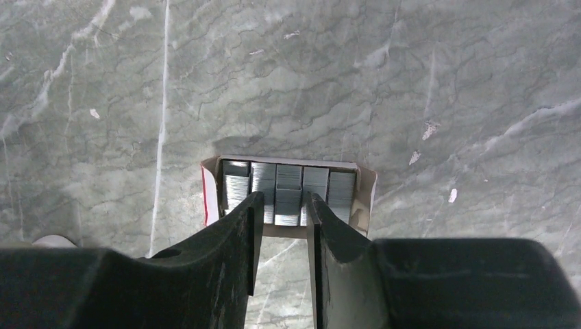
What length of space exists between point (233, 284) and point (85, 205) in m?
0.130

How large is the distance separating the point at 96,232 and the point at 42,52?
98 mm

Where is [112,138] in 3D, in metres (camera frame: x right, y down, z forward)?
(-0.093, -0.013, 0.150)

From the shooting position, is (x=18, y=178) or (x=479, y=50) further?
(x=18, y=178)

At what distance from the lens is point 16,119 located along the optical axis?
0.148m

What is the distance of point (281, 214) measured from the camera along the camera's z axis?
0.515 ft

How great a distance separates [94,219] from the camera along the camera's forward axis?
0.553 ft

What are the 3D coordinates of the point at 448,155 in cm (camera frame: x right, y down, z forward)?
(7.7, -0.4, 15.0)

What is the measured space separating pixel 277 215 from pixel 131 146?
0.083 meters

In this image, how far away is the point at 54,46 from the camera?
0.443 feet

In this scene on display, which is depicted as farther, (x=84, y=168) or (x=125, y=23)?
(x=84, y=168)

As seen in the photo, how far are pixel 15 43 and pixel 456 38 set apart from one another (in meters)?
0.199

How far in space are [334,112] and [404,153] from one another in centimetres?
4.2

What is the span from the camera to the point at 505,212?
6.35 inches

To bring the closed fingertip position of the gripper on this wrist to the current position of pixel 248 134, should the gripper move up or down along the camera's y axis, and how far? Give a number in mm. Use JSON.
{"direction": "up", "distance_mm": 33}

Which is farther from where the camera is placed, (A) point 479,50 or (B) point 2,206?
(B) point 2,206

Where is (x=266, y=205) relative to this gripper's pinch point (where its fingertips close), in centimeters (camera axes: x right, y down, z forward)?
(-1.0, 0.3, 0.5)

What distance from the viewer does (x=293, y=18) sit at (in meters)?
0.129

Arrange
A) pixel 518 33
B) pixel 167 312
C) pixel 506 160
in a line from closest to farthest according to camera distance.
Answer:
pixel 167 312
pixel 518 33
pixel 506 160

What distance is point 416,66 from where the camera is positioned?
0.135 meters

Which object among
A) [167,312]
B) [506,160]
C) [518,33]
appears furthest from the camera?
[506,160]

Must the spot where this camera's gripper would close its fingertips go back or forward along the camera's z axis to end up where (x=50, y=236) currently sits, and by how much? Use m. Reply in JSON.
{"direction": "forward", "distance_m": 0.022}

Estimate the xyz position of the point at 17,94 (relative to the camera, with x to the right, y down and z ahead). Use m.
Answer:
(-0.136, -0.033, 0.143)

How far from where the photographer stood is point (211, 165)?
0.144m

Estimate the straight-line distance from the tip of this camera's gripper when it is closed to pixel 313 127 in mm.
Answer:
39

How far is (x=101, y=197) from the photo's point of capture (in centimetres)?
16.3

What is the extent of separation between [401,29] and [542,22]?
6.0cm
